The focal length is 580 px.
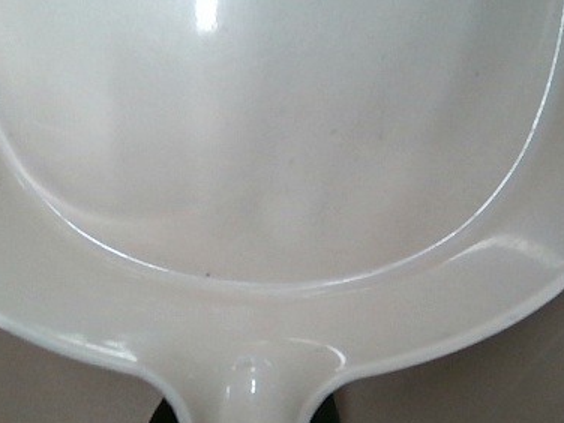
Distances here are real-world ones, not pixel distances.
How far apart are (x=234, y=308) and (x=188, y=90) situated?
73 mm

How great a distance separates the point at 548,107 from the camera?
18.7cm

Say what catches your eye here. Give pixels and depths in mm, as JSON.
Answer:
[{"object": "dustpan", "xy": [266, 155], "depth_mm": 192}]

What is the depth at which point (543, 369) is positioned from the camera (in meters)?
0.196

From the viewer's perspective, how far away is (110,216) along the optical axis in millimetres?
192

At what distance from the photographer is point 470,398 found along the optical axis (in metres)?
0.197

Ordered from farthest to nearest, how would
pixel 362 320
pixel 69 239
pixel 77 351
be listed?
1. pixel 69 239
2. pixel 362 320
3. pixel 77 351

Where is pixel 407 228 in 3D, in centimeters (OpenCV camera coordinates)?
(4.1, 0.6, 18.9)

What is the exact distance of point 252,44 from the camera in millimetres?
192

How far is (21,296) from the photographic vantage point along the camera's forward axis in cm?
15.1

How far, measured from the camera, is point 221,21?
0.192 metres

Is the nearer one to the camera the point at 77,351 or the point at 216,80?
the point at 77,351

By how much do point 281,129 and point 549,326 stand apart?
0.113m

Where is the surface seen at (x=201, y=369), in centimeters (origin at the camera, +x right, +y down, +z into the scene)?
(-2.0, 3.9, 14.1)

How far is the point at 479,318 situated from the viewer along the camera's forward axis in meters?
0.143

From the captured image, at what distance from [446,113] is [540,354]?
0.289ft

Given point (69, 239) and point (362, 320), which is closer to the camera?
point (362, 320)

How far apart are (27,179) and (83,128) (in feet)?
0.081
